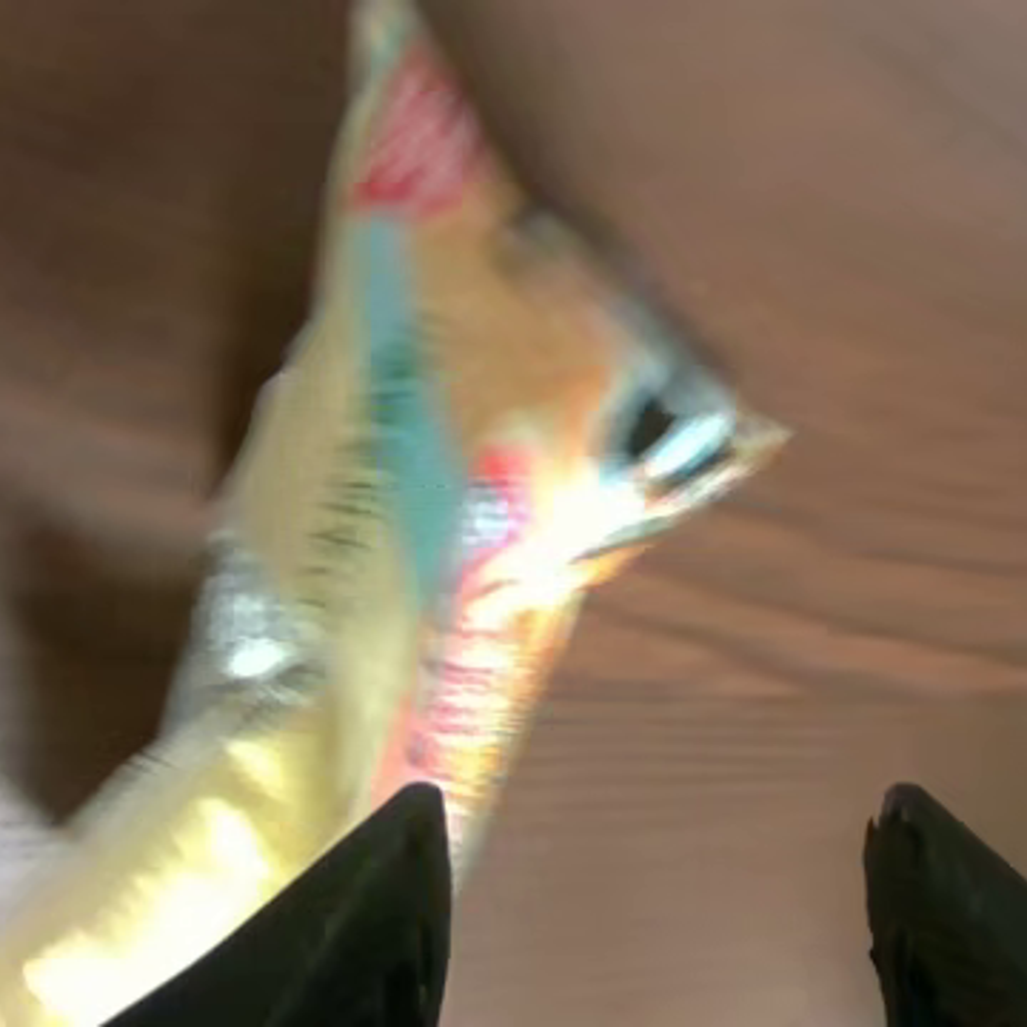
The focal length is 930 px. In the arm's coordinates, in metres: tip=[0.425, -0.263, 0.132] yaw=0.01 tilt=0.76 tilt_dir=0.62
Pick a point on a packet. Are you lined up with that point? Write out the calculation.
Packet: pixel (494, 423)
Spot straight below the gripper: (275, 646)
Gap right in the image ≈ 0.012 m
Gap up in the image ≈ 0.045 m
Image right, in the arm's axes = (cos(yaw), sin(yaw)) = (cos(0.01), sin(0.01)) = (1.000, 0.010)
Image up, in the arm's axes = (-sin(yaw), cos(yaw)) = (-0.010, 1.000)
Move = gap right · image right + gap up · image up = 0.012 · (1.000, 0.010) + 0.045 · (-0.010, 1.000) = (0.012, 0.045) m
Target = tip + move = (0.425, -0.263) + (0.012, 0.045) = (0.437, -0.218) m
Distance to move = √(0.012² + 0.045²) = 0.047 m
Lined up (within 0.02 m)? 0.047 ≥ 0.02, so no
